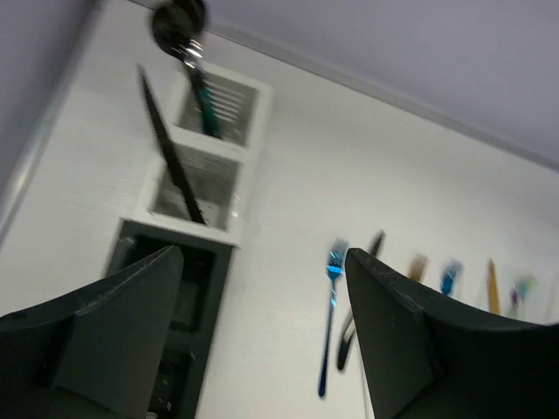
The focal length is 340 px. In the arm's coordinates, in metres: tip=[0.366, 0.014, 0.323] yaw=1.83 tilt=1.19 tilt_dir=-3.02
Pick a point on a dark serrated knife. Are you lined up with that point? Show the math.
Dark serrated knife: at (168, 148)
Spot straight below the gripper: (207, 284)
Error right in the image ≈ -0.046 m
Error up in the image ≈ 0.123 m
Image right, in the arm's axes = (cos(yaw), sin(yaw)) = (cos(1.83), sin(1.83)) = (-0.256, 0.967)
Image up, in the arm's axes = (-sin(yaw), cos(yaw)) = (-0.967, -0.256)
Move = error right × image right + error up × image up = -0.046 × (-0.256, 0.967) + 0.123 × (-0.967, -0.256) = (-0.107, -0.076) m
Goal = tip + move = (0.366, 0.014) + (-0.107, -0.076) = (0.259, -0.062) m
Distance to move = √((-0.107)² + (-0.076)²) = 0.131 m
Lined up (within 0.02 m)? 0.131 ≥ 0.02, so no
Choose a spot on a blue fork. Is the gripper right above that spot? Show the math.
Blue fork: at (334, 268)
Spot straight below the gripper: (207, 284)
Error right in the image ≈ 0.196 m
Error up in the image ≈ 0.038 m
Image right, in the arm's axes = (cos(yaw), sin(yaw)) = (cos(1.83), sin(1.83)) = (-0.256, 0.967)
Image up, in the arm's axes = (-sin(yaw), cos(yaw)) = (-0.967, -0.256)
Move = error right × image right + error up × image up = 0.196 × (-0.256, 0.967) + 0.038 × (-0.967, -0.256) = (-0.087, 0.180) m
Goal = tip + move = (0.366, 0.014) + (-0.087, 0.180) = (0.279, 0.194) m
Distance to move = √((-0.087)² + 0.180²) = 0.200 m
Lined up (within 0.02 m)? 0.200 ≥ 0.02, so no
